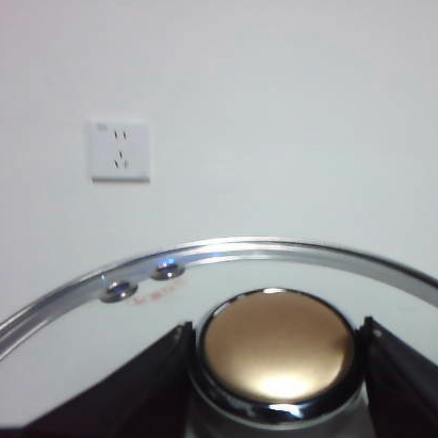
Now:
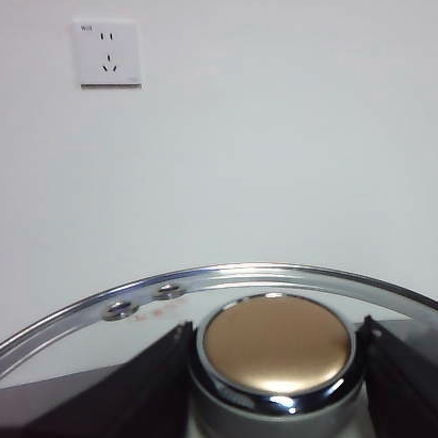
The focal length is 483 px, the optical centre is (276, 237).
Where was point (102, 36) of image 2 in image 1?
[116, 135]
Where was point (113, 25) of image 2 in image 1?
[127, 125]
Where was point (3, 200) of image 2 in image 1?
[2, 287]
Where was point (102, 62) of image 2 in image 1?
[114, 158]
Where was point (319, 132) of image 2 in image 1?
[318, 226]
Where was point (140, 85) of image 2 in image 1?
[148, 180]
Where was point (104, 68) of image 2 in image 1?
[116, 163]
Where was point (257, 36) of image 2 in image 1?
[261, 138]
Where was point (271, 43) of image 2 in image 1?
[274, 144]
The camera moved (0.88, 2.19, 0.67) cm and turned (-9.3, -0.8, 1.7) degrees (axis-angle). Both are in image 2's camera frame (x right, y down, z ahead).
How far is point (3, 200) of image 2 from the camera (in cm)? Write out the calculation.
In image 1: (2, 287)
Lens distortion: small
Corrected for the turn = (2, 287) rotated by (9.3, 0.8, -1.7) degrees = (13, 216)
Disparity in y = 216 - 200 = 16 px
Pixels from centre = 216 - 237 = -21 px
Depth = (focal length * move down - pixels from centre * move ahead) / disparity = (483 * 2.19 - (-21) * 0.67) / 16 = (1057.77 - (-14.07)) / 16 = 1071.84 / 16 = 67.0 cm
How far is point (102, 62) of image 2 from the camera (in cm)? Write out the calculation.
In image 1: (114, 158)
Lens distortion: small
Corrected for the turn = (114, 158) rotated by (9.3, 0.8, -1.7) degrees = (112, 80)
Disparity in y = 80 - 62 = 18 px
Pixels from centre = 80 - 237 = -157 px
Depth = (focal length * move down - pixels from centre * move ahead) / disparity = (483 * 2.19 - (-157) * 0.67) / 18 = (1057.77 - (-105.19)) / 18 = 1162.96 / 18 = 64.6 cm
